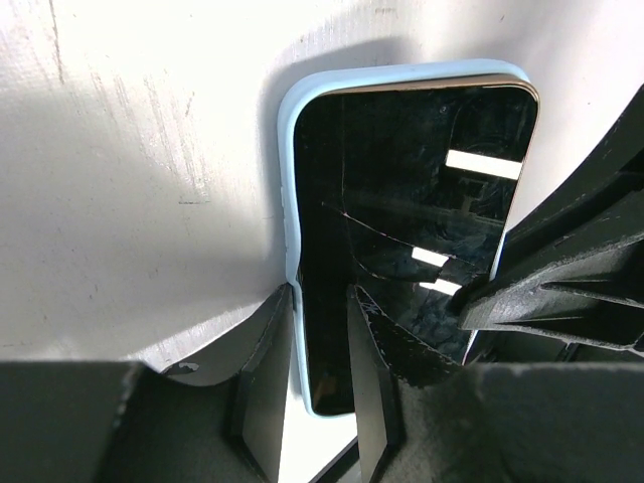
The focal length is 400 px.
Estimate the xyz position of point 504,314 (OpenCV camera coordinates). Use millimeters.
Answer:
(77, 29, 169)

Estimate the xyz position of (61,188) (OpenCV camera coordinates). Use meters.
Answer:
(-0.056, -0.013, 0.084)

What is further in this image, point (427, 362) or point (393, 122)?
point (393, 122)

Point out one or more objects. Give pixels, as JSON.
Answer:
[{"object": "cracked black-glass phone", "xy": [423, 231]}]

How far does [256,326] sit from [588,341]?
155 millimetres

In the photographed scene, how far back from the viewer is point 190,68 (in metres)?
0.092

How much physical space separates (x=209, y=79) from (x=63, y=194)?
4.2 cm

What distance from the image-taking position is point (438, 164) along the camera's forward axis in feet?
0.426

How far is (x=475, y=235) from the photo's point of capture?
0.497ft

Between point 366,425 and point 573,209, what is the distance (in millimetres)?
131

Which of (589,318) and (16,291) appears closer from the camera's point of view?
(16,291)

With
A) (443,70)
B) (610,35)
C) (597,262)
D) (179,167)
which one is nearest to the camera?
(179,167)

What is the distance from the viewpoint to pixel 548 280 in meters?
0.158

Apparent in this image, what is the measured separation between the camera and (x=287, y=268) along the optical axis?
0.479 feet

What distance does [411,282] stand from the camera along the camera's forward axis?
159 mm

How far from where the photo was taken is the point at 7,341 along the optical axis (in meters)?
0.089

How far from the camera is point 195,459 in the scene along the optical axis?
0.049 meters

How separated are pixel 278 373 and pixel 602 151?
16.2 centimetres
